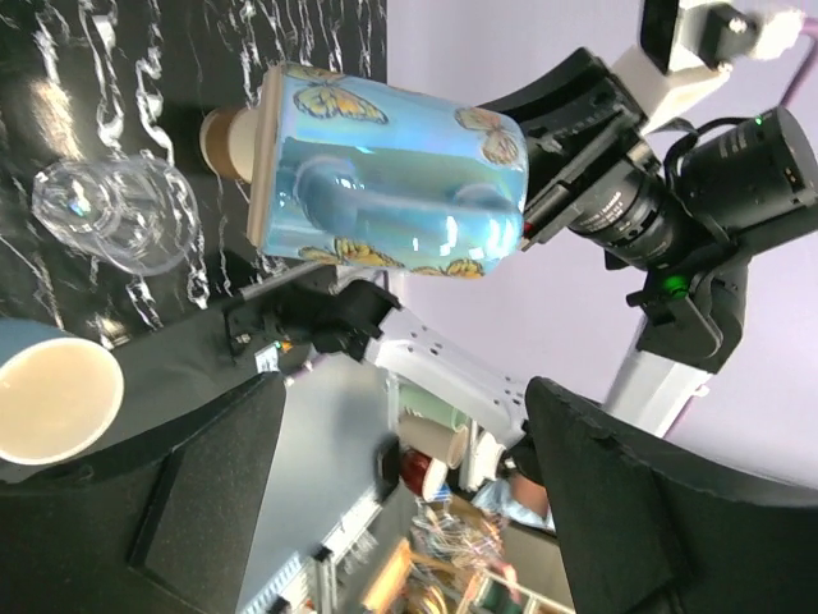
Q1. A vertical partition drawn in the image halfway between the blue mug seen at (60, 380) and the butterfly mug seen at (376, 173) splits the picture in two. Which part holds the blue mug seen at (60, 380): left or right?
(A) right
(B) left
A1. B

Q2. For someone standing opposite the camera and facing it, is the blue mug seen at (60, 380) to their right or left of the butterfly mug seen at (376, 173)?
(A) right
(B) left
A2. A

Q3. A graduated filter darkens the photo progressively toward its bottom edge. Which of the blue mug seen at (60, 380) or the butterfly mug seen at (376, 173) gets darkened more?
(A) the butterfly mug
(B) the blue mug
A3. B

